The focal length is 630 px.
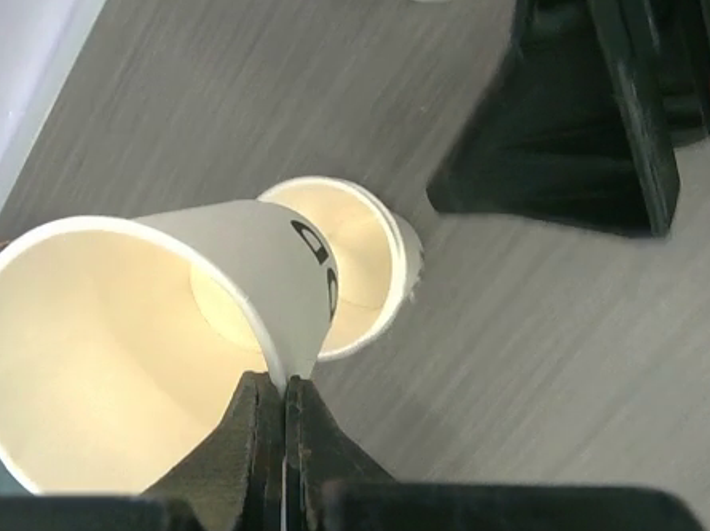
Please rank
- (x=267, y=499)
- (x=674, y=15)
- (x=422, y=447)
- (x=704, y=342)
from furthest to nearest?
(x=422, y=447)
(x=704, y=342)
(x=674, y=15)
(x=267, y=499)

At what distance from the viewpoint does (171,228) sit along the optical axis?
0.461 ft

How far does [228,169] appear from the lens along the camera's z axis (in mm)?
456

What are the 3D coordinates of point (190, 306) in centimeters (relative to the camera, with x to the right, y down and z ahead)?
(-5.9, 1.5, 22.0)

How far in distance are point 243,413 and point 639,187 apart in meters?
0.127

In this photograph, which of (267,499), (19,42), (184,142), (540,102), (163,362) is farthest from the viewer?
(19,42)

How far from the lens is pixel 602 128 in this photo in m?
0.171

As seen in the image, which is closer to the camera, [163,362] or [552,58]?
[552,58]

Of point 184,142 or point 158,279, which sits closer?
point 158,279

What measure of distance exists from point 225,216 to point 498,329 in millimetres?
266

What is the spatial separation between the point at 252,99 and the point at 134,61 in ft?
0.357

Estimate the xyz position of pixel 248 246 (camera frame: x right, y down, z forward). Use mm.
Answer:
(-27, -5, 159)

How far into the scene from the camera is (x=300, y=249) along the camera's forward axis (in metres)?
0.199

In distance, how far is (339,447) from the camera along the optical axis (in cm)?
9.5

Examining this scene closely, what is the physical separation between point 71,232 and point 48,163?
0.423 metres

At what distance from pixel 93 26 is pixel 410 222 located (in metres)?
0.301

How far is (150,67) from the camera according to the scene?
0.474 m

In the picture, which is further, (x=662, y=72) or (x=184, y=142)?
(x=184, y=142)

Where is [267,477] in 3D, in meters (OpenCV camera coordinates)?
(-0.012, 0.029, 0.084)

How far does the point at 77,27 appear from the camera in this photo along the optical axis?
0.501 m

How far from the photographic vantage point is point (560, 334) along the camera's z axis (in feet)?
1.282

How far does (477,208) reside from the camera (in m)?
0.212

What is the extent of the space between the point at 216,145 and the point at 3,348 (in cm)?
32.4
